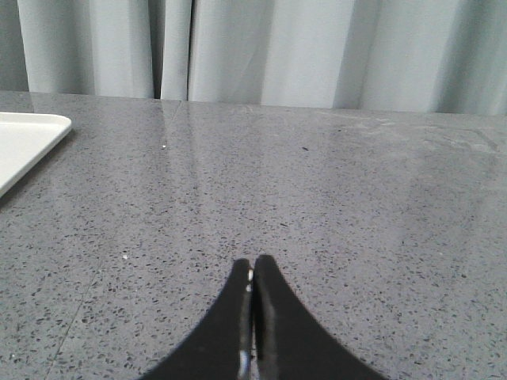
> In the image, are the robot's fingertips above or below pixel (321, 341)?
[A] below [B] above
B
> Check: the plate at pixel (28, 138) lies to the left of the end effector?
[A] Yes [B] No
A
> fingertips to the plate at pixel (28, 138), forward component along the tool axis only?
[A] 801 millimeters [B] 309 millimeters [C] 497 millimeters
B
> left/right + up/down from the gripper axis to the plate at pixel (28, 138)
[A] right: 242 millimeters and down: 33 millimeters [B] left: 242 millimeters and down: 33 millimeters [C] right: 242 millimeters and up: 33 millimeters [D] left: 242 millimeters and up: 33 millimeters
B
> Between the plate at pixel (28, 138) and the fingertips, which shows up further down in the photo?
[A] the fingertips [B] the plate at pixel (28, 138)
A
